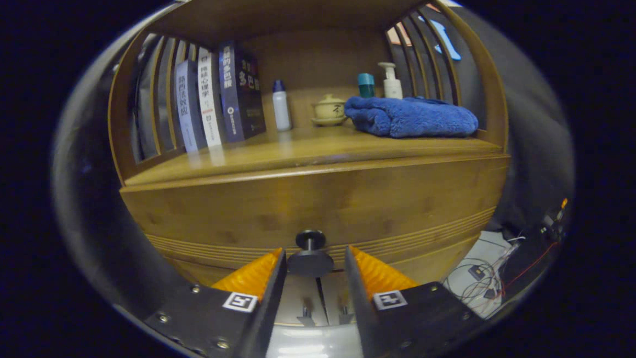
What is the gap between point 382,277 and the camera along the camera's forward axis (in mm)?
85

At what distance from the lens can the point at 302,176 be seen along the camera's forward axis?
0.132 meters

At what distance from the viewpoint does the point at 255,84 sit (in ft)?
1.240

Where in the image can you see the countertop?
(270, 153)

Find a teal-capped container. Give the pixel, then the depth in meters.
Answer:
[367, 84], 0.339 meters

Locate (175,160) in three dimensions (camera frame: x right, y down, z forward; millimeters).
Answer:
(-247, -39, 237)

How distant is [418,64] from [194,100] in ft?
1.619

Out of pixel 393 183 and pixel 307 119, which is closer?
pixel 393 183

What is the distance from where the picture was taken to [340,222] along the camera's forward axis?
0.148 meters

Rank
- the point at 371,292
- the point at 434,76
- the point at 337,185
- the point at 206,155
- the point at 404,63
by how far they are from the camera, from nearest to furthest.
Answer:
1. the point at 371,292
2. the point at 337,185
3. the point at 206,155
4. the point at 434,76
5. the point at 404,63

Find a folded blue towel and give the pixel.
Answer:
[409, 117]

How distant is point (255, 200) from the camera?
5.43 inches

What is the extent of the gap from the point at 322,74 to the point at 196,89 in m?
0.322

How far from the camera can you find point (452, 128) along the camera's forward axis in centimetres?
17.5

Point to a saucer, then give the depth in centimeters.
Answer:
[328,123], 35.9 centimeters

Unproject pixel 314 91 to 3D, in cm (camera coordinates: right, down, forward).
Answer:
(-0.8, -26.7, 42.8)

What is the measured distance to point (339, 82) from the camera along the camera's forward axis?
1.370 ft

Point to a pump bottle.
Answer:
(390, 81)

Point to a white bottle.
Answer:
(281, 105)

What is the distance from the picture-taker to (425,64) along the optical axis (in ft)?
0.809

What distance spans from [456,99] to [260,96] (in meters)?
0.452

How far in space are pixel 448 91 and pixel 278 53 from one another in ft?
1.431

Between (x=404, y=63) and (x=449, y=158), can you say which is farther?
(x=404, y=63)
